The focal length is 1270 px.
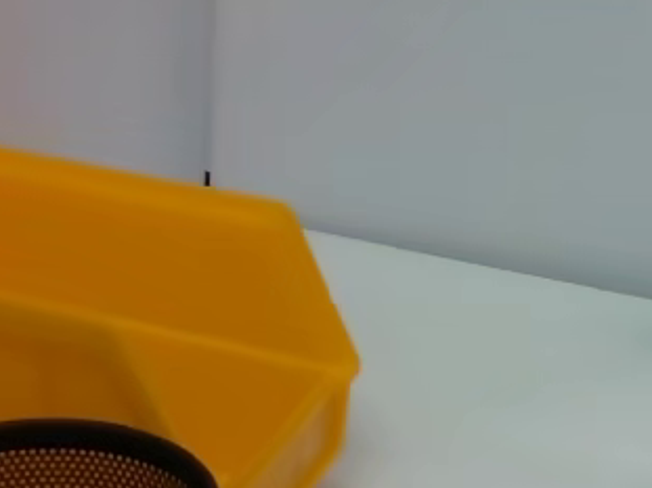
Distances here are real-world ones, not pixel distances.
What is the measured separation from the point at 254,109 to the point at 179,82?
59 millimetres

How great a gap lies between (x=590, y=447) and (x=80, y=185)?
25.7 cm

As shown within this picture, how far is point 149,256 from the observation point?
50.9 centimetres

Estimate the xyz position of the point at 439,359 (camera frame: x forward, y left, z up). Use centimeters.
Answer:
(66.4, -5.9, -6.0)

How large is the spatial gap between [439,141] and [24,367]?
0.467 meters

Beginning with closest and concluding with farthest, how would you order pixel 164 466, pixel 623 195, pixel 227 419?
pixel 164 466, pixel 227 419, pixel 623 195

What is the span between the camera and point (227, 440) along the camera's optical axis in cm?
51.5

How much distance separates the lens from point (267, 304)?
50.0cm

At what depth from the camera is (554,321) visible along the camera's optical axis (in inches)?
28.68

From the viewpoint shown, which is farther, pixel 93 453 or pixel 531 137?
pixel 531 137

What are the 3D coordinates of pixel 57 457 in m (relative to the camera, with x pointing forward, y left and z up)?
(0.350, 0.072, -0.058)

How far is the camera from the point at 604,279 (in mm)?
808

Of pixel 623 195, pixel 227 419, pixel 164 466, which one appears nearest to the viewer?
pixel 164 466

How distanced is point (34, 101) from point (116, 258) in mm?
179

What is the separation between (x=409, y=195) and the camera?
2.741 ft

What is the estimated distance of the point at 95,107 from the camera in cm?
72.4

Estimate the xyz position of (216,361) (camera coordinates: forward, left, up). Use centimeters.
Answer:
(50.9, 4.3, -4.7)

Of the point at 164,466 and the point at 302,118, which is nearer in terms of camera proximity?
the point at 164,466

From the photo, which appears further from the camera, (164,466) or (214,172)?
(214,172)

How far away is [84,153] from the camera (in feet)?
2.375

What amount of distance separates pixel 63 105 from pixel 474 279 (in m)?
0.262

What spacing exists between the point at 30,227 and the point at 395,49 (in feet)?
1.139

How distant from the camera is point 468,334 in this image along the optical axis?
27.60 inches
